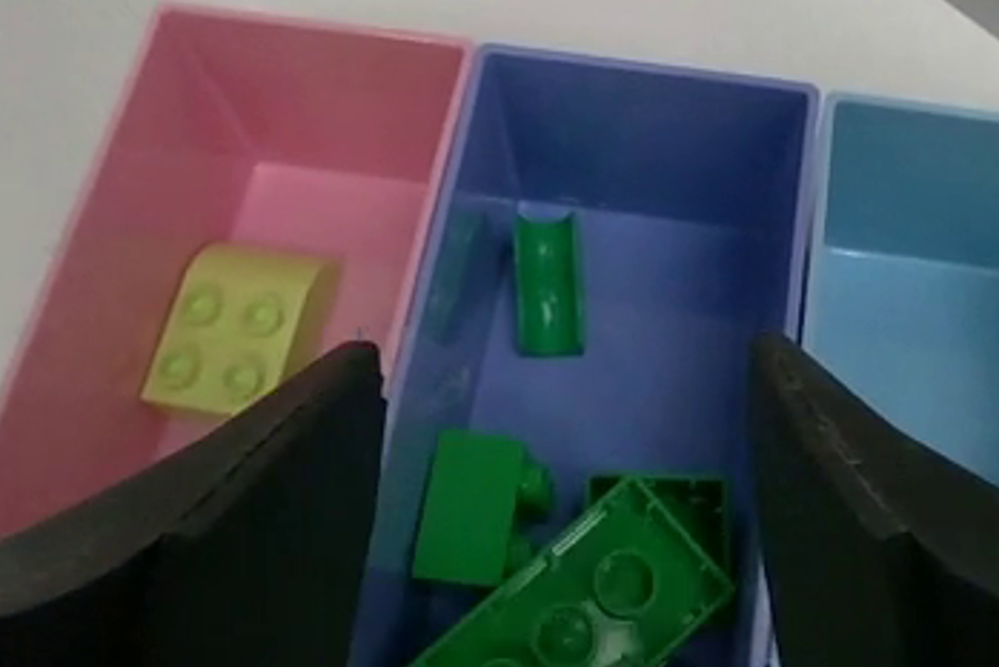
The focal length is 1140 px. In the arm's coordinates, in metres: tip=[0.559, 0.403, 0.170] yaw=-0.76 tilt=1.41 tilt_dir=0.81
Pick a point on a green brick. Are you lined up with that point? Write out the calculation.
Green brick: at (556, 648)
Where the gripper would land if lowered vertically: (575, 544)
Gap right in the image ≈ -0.004 m
Gap up in the image ≈ -0.019 m
Image right, in the arm's axes = (cos(yaw), sin(yaw)) = (cos(-0.76), sin(-0.76)) = (0.725, -0.689)
Image up, in the arm's axes = (-sin(yaw), cos(yaw)) = (0.689, 0.725)
Move = gap right × image right + gap up × image up = -0.004 × (0.725, -0.689) + (-0.019) × (0.689, 0.725) = (-0.016, -0.011) m
Goal = tip + move = (0.559, 0.403) + (-0.016, -0.011) = (0.543, 0.392) m
Distance to move = √((-0.016)² + (-0.011)²) = 0.019 m
Lined up (within 0.02 m)? 0.019 < 0.02, so yes
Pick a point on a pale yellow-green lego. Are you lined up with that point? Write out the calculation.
Pale yellow-green lego: at (250, 310)
Where the gripper would land if lowered vertically: (575, 544)
Gap right in the image ≈ -0.079 m
Gap up in the image ≈ 0.060 m
Image right, in the arm's axes = (cos(yaw), sin(yaw)) = (cos(-0.76), sin(-0.76)) = (0.725, -0.689)
Image up, in the arm's axes = (-sin(yaw), cos(yaw)) = (0.689, 0.725)
Move = gap right × image right + gap up × image up = -0.079 × (0.725, -0.689) + 0.060 × (0.689, 0.725) = (-0.016, 0.098) m
Goal = tip + move = (0.559, 0.403) + (-0.016, 0.098) = (0.543, 0.501) m
Distance to move = √((-0.016)² + 0.098²) = 0.099 m
Lined up (within 0.02 m)? 0.099 ≥ 0.02, so no
